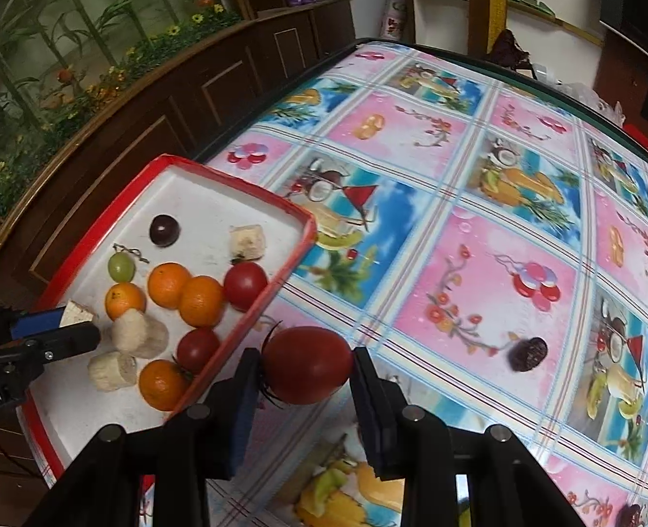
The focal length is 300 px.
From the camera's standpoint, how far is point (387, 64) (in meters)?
0.372

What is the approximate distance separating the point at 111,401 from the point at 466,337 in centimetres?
26.3

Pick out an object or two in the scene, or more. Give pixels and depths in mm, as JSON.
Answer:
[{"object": "dark wrinkled fruit", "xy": [527, 353], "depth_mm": 149}, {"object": "fruit-print tablecloth", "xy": [491, 272], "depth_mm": 194}, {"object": "red tomato", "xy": [309, 371], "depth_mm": 99}, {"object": "green grape", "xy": [121, 265], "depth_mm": 211}, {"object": "dark plum", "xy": [164, 230], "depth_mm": 223}, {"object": "tray", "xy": [250, 316], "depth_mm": 178}]

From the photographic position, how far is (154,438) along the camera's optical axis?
0.062 metres

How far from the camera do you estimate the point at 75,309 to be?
152mm

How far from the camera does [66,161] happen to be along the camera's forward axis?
56.1 centimetres

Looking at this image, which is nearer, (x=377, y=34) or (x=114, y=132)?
(x=114, y=132)

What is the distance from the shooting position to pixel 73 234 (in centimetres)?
66.6

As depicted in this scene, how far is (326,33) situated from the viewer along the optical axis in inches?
43.03

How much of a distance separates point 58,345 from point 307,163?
0.832ft

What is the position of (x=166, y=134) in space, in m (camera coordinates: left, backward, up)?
(0.524, -0.851, 0.449)

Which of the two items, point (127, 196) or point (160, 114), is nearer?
point (127, 196)

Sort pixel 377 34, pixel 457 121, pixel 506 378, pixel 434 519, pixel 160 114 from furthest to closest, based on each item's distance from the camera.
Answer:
pixel 377 34
pixel 160 114
pixel 457 121
pixel 506 378
pixel 434 519

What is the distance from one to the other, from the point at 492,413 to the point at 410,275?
0.110m

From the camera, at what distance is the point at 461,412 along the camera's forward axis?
5.92 inches

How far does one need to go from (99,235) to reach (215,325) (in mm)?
171

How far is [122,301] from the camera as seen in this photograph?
0.608ft

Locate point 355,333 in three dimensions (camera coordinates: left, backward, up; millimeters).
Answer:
(-21, -187, -44)
